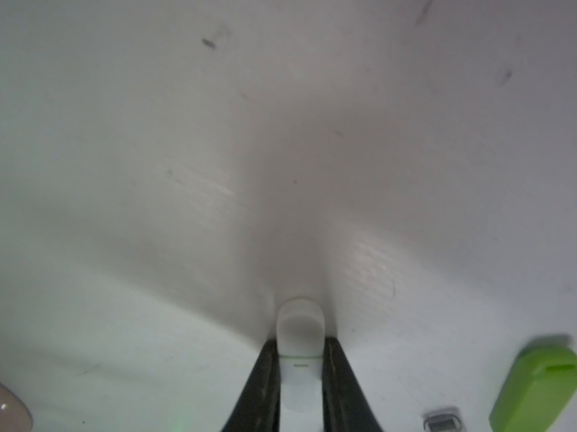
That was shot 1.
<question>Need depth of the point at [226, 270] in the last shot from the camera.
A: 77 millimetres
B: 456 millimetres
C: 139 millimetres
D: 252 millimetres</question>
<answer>A: 77 millimetres</answer>
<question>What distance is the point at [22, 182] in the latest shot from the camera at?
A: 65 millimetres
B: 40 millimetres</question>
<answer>A: 65 millimetres</answer>
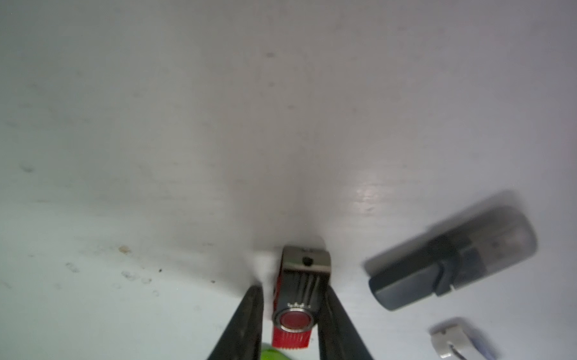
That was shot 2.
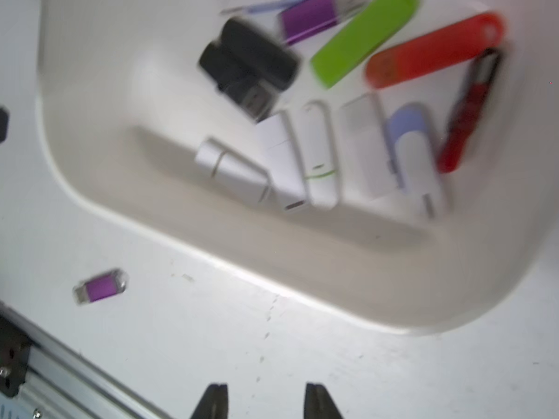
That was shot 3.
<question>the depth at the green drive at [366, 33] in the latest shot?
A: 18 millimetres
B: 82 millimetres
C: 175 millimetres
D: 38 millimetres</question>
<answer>C: 175 millimetres</answer>
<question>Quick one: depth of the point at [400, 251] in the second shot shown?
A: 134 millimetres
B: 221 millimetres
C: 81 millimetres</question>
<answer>C: 81 millimetres</answer>
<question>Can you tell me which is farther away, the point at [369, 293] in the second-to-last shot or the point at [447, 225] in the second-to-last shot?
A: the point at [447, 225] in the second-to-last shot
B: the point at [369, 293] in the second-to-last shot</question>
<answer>B: the point at [369, 293] in the second-to-last shot</answer>
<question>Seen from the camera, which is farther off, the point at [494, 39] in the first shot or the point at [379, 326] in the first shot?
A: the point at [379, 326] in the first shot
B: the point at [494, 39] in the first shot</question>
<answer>A: the point at [379, 326] in the first shot</answer>
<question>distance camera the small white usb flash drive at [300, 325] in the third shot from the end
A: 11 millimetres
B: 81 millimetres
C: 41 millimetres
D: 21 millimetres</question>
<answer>B: 81 millimetres</answer>
